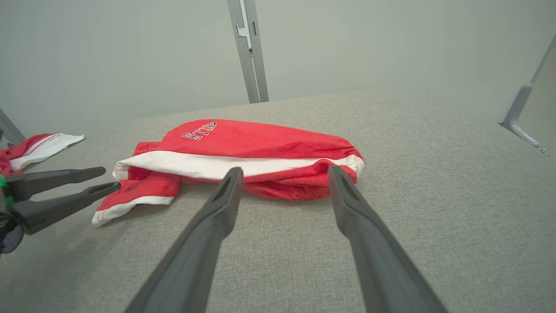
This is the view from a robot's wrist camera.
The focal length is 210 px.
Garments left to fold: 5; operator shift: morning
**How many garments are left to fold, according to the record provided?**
There are 5 garments left to fold.

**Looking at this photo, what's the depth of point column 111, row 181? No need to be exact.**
Approx. 31 cm.

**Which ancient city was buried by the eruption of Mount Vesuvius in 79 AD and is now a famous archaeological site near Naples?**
The city was Pompeii.

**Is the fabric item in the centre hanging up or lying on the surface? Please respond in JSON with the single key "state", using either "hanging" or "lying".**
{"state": "lying"}

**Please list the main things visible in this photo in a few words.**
Red and white cloth items, dark gripper fingers, grey surface, metal frame parts

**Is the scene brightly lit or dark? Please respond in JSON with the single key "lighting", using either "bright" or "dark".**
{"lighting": "bright"}

